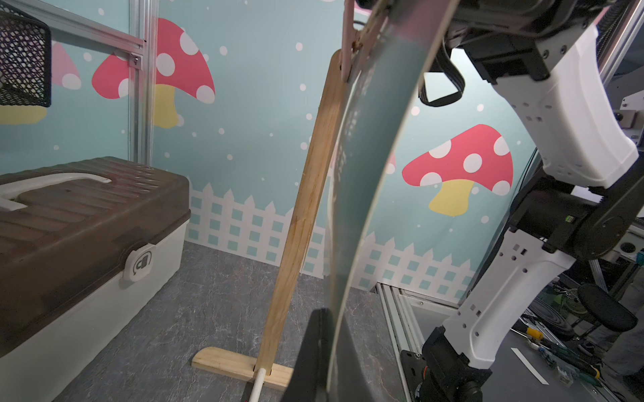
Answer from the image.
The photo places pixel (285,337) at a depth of 452 millimeters.
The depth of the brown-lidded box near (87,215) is 279 millimeters.
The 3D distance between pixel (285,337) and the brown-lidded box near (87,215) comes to 369 millimeters.
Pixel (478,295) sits 344 millimeters from the camera.
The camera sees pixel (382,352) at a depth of 483 millimeters.
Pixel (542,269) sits 292 millimeters from the camera.
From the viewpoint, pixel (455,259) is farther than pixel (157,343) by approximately 296 millimeters.
